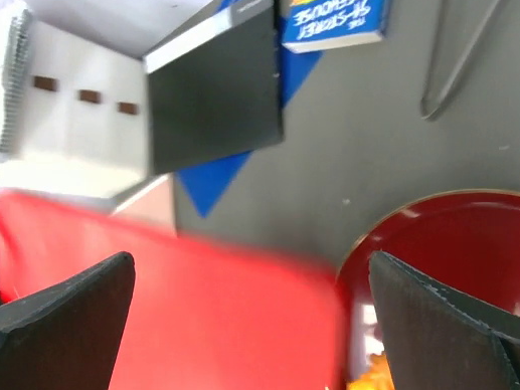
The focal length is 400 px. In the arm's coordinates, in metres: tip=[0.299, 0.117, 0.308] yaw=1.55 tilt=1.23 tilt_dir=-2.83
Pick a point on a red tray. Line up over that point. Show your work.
Red tray: at (506, 247)
Going straight down, the gripper lands at: (471, 280)
Error right in the image ≈ 0.032 m
Error up in the image ≈ 0.028 m
Image right, in the arm's axes = (cos(yaw), sin(yaw)) = (cos(1.55), sin(1.55)) = (0.021, 1.000)
Image up, in the arm's axes = (-sin(yaw), cos(yaw)) = (-1.000, 0.021)
Move = error right × image right + error up × image up = 0.032 × (0.021, 1.000) + 0.028 × (-1.000, 0.021) = (-0.027, 0.033) m
Target = tip + move = (0.299, 0.117) + (-0.027, 0.033) = (0.272, 0.150) m
Length of the move = √((-0.027)² + 0.033²) = 0.043 m
Lined up already (within 0.02 m)? 0.043 ≥ 0.02, so no
